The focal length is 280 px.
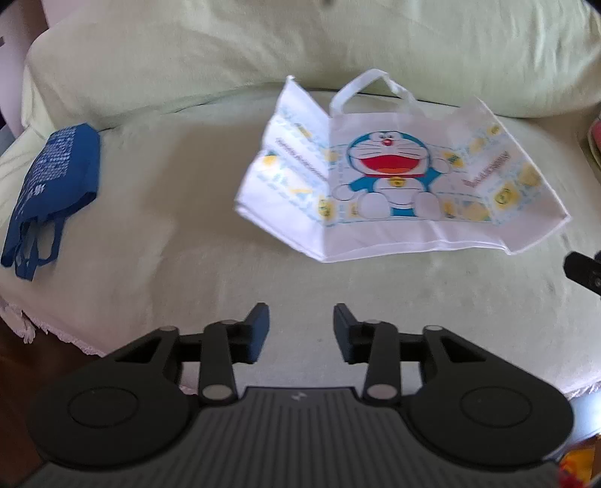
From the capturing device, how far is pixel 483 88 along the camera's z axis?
0.423 metres

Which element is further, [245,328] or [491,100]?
[491,100]

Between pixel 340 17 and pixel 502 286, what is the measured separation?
52.4cm

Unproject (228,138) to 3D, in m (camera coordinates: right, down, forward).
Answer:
(-0.134, -0.201, 0.464)

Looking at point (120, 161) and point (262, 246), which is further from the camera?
point (120, 161)

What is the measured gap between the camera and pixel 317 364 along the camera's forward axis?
0.230 meters

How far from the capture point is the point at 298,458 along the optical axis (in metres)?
0.043

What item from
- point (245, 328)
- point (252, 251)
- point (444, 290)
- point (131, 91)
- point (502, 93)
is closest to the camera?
point (245, 328)

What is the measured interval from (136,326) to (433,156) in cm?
43.9

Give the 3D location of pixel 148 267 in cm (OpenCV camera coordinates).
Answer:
(-19.8, 2.1, 32.2)

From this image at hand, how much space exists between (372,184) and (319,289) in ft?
0.475

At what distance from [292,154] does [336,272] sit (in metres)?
0.134

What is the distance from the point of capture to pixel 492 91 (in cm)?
41.9

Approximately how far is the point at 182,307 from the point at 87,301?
16.9 centimetres

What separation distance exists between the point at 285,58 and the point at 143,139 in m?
0.362

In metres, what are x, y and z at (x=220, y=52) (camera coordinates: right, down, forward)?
(-0.185, -0.442, 0.494)

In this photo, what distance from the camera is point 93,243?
0.359 meters

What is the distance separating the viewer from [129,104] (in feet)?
1.933

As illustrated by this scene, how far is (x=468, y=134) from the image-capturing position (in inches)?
13.36

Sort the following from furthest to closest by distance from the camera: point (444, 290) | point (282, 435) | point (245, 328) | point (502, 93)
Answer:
point (502, 93), point (444, 290), point (245, 328), point (282, 435)

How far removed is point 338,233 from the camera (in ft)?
0.921

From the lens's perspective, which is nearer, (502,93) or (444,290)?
(444,290)

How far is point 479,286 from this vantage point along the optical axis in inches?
9.51
